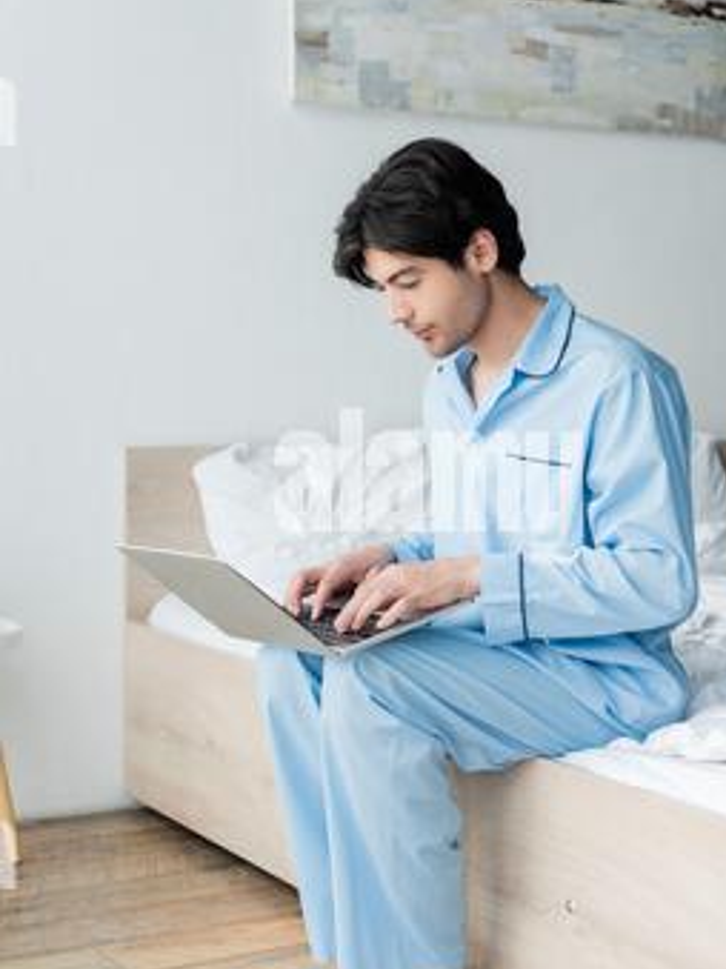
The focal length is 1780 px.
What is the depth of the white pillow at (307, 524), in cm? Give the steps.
Endpoints: (202, 514), (425, 515)
Real size ≈ 36.8 cm
Size in the image = √((425 − 202)² + (515 − 514)²) = 223 px
Distance from the camera = focal length × real size / size in the image = 1780 × 36.8 / 223 = 293.7 cm
